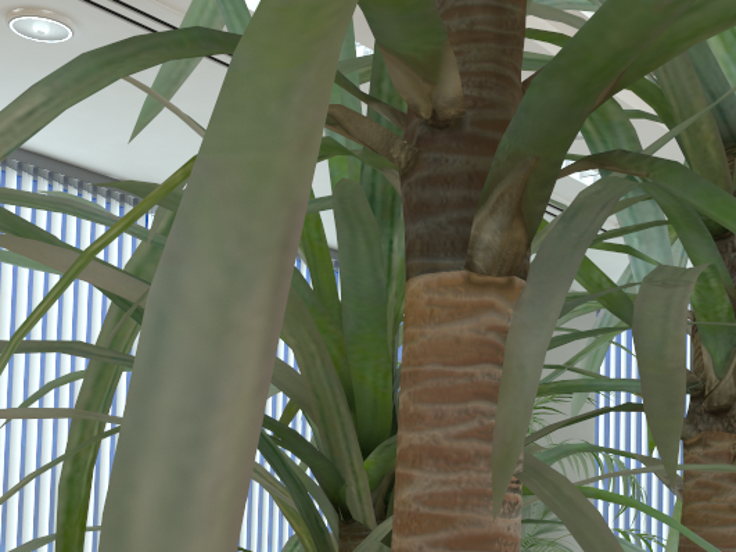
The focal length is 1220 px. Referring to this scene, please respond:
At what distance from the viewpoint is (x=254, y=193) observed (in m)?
0.24

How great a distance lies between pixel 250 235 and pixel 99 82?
35 centimetres

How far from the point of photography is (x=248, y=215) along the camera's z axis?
234 millimetres

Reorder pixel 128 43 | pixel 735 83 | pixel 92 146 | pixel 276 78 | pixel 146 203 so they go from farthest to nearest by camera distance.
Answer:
pixel 92 146, pixel 735 83, pixel 128 43, pixel 146 203, pixel 276 78

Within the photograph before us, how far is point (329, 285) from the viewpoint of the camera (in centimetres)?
62

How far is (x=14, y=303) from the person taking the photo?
5.71 m

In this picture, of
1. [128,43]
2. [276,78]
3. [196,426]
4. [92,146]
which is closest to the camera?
[196,426]

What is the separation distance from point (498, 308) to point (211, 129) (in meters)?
0.21

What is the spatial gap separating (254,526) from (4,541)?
1508 millimetres

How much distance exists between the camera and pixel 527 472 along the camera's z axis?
0.44 meters

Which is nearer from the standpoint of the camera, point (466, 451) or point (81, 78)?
point (466, 451)

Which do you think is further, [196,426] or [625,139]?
[625,139]

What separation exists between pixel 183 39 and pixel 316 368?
150 millimetres

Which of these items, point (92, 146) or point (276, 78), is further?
point (92, 146)

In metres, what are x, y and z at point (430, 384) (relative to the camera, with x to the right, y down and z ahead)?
(0.02, 0.04, 0.44)

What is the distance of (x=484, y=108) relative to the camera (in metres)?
0.45

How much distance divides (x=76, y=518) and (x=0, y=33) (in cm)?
406

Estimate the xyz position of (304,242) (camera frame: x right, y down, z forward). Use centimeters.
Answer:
(-3, -2, 62)

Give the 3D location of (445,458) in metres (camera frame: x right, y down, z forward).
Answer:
(0.03, 0.06, 0.43)

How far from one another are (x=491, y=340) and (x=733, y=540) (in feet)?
0.76

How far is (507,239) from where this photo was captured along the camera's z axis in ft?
1.42

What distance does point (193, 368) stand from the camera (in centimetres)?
21

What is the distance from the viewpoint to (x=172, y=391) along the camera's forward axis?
0.20 meters
